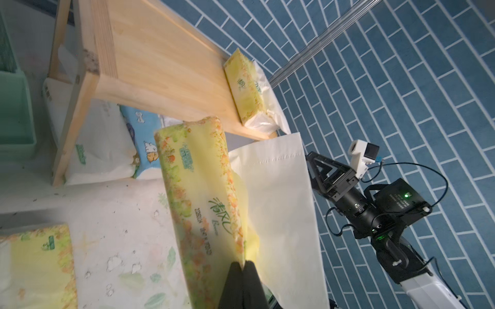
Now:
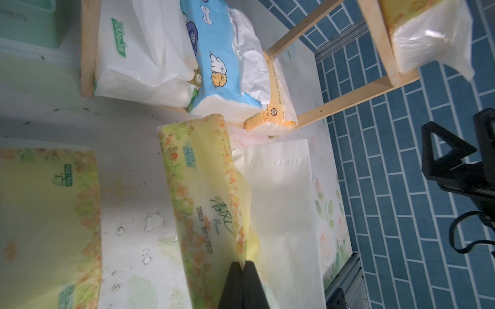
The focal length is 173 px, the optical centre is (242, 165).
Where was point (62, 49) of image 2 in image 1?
[36, 159]
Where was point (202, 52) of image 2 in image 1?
[138, 143]
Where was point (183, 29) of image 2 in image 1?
[124, 130]
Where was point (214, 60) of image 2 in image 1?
[147, 145]
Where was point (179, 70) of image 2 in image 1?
[122, 160]
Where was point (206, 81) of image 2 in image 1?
[143, 160]
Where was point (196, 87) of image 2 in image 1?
[136, 165]
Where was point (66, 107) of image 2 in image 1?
[42, 196]
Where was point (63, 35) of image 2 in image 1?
[38, 151]
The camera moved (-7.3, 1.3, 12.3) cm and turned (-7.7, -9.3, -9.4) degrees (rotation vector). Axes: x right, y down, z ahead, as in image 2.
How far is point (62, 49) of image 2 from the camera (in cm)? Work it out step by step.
In image 1: (36, 159)
Lens distortion: small, but non-square pixels can throw off triangulation
Depth by eye ≈ 16.8 cm
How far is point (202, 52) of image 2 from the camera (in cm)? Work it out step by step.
In image 1: (138, 143)
Lens distortion: small, but non-square pixels can throw off triangulation
Depth by eye ≈ 19.0 cm
